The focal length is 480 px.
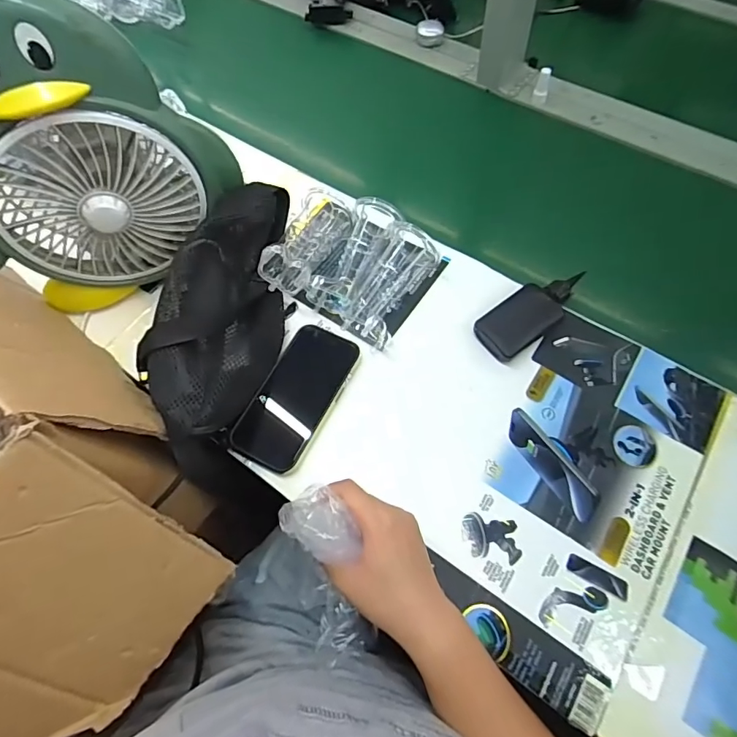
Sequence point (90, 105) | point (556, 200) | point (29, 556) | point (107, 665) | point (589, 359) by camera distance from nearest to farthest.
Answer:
1. point (29, 556)
2. point (107, 665)
3. point (90, 105)
4. point (589, 359)
5. point (556, 200)

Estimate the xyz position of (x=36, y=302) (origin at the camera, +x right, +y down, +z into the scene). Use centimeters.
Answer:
(-35.3, -7.3, 53.4)

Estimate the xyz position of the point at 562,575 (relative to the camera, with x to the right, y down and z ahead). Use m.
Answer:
(0.167, 0.174, 0.421)

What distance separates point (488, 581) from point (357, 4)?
0.91 m

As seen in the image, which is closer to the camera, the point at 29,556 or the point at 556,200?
the point at 29,556

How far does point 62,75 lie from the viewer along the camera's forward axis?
0.39 m

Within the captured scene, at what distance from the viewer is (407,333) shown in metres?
0.53

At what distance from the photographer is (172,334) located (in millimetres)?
465

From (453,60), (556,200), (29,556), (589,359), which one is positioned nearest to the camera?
(29,556)

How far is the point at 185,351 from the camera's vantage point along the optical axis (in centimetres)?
46.4

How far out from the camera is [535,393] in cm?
49.1

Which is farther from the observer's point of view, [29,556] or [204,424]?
[204,424]

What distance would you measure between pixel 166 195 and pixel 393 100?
0.62 meters

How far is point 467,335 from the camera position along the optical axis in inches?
20.46

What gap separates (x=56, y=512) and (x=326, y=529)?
0.17m

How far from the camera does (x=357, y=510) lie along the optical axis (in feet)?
1.26

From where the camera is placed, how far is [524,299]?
520 millimetres

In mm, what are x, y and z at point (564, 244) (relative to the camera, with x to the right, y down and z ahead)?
(424, -269, 1003)

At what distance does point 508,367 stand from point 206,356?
0.992 ft

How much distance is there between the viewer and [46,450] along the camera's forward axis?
0.31 metres

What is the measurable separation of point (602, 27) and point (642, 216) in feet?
1.80

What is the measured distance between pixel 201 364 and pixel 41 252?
211 millimetres

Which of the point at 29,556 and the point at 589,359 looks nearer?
the point at 29,556
